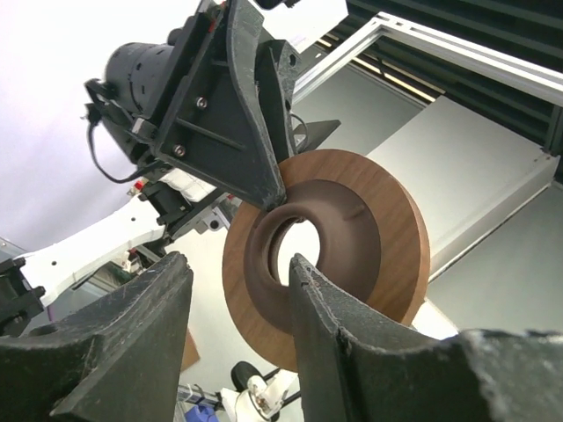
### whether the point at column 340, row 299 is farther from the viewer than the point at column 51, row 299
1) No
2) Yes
1) No

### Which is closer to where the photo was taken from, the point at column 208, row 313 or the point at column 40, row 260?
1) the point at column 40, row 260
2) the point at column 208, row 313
1) the point at column 40, row 260

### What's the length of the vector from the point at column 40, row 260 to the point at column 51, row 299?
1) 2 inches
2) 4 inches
1) 2 inches

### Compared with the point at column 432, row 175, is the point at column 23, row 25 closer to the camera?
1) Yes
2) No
1) Yes

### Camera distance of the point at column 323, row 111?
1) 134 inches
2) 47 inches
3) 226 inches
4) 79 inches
1) 134 inches

